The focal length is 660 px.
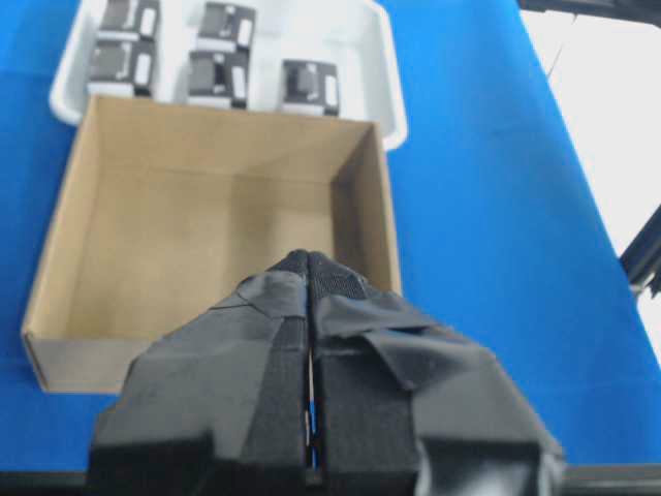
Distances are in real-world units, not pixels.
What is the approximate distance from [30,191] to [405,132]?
0.956 ft

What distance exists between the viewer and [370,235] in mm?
458

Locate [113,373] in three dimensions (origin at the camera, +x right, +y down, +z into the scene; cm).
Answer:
(-11.5, 7.2, 36.8)

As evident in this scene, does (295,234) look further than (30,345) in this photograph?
Yes

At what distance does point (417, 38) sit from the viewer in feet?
2.219

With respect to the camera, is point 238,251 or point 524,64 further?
point 524,64

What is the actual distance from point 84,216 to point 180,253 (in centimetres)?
6.8

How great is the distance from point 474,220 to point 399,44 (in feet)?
0.775

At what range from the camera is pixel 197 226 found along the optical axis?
1.543 ft

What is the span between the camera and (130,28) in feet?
1.770

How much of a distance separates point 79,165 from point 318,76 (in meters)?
0.216

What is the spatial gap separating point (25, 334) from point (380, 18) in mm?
449

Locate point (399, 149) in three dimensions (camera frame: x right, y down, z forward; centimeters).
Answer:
(6.9, -8.1, 56.1)

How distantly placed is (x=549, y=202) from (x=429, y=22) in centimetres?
26.5

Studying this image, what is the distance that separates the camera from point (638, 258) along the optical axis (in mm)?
492

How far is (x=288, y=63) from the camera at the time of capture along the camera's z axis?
1.813ft

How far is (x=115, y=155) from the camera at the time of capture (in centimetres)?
49.1

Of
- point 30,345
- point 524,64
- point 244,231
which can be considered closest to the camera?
point 30,345

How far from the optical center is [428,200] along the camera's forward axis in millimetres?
527

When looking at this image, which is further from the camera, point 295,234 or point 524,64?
point 524,64

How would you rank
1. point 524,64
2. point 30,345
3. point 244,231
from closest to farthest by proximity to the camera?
point 30,345 → point 244,231 → point 524,64

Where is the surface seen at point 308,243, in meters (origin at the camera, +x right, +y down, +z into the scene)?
(-0.008, -0.001, 0.475)

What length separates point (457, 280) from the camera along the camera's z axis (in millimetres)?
478
